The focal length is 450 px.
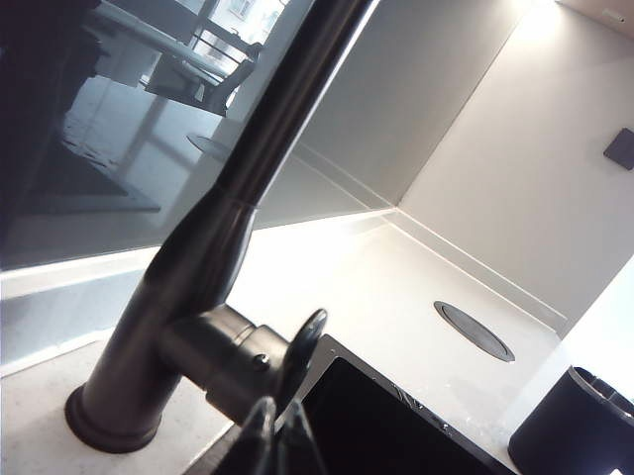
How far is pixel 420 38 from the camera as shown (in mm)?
666

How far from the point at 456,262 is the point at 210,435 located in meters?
1.139

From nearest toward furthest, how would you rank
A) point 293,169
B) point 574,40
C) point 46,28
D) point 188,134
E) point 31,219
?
1. point 46,28
2. point 31,219
3. point 188,134
4. point 293,169
5. point 574,40

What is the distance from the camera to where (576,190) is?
3.976 ft

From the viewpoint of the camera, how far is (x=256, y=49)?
0.308 meters

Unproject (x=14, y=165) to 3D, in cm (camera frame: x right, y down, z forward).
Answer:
(-13.7, -3.2, 19.8)

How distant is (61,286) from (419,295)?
0.683 metres

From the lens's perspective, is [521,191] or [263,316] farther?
[521,191]

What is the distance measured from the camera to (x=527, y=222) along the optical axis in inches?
49.47

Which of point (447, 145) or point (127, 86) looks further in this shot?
point (447, 145)

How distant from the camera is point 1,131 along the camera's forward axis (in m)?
0.184

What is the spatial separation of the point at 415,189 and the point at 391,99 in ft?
2.179

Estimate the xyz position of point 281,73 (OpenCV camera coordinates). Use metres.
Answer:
(-0.019, -0.070, 0.191)

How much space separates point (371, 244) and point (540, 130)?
0.613 m

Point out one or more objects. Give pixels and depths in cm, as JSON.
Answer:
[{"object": "mug", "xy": [579, 426], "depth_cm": 42.9}]

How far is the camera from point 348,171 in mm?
719

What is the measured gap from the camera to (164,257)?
8.17 inches

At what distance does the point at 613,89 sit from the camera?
1.166m
